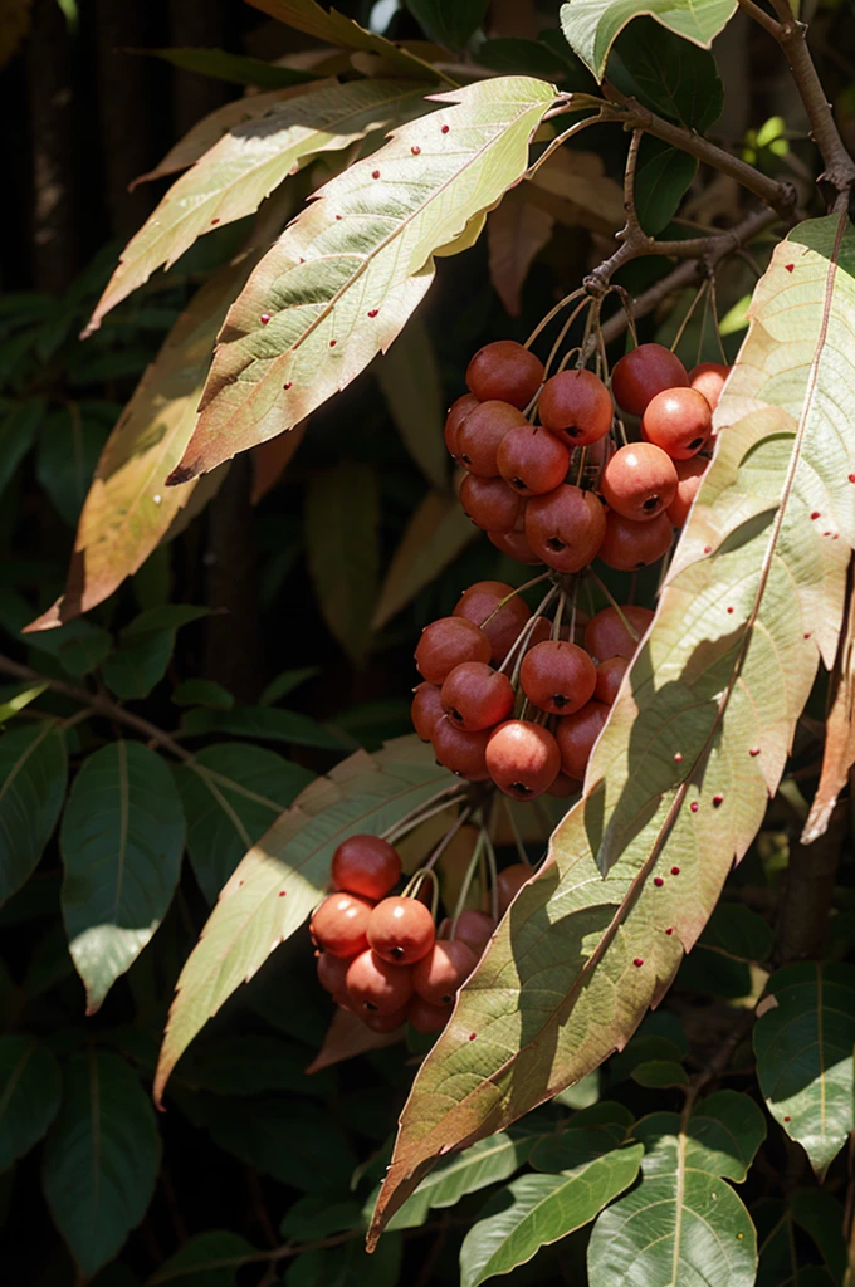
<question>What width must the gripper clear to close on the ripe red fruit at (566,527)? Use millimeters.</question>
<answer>10 millimeters</answer>
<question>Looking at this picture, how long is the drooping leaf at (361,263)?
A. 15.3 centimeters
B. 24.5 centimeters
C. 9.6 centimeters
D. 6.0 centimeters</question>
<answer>D</answer>
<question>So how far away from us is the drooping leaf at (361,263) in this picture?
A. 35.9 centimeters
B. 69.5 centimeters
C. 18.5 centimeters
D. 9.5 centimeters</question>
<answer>C</answer>
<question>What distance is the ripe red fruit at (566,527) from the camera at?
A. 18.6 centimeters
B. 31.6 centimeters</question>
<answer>A</answer>
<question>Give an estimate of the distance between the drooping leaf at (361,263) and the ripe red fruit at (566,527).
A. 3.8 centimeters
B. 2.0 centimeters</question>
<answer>A</answer>
